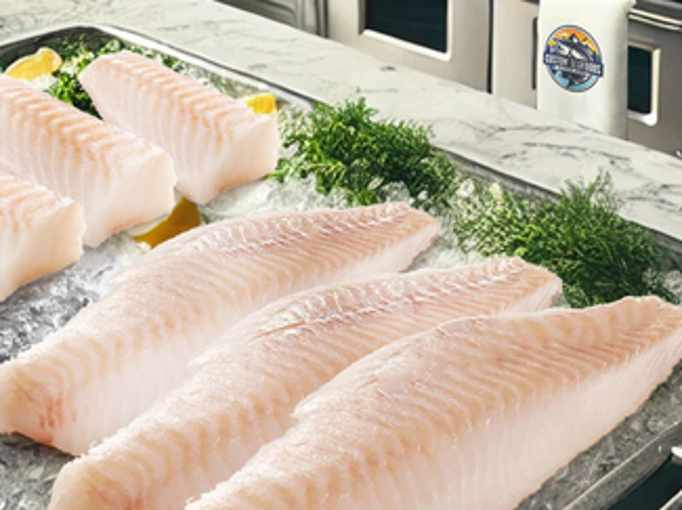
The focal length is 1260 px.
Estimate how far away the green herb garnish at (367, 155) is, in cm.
131.9
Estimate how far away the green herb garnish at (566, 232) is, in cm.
111.1
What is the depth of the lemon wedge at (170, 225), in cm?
133.4
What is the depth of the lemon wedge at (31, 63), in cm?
159.4
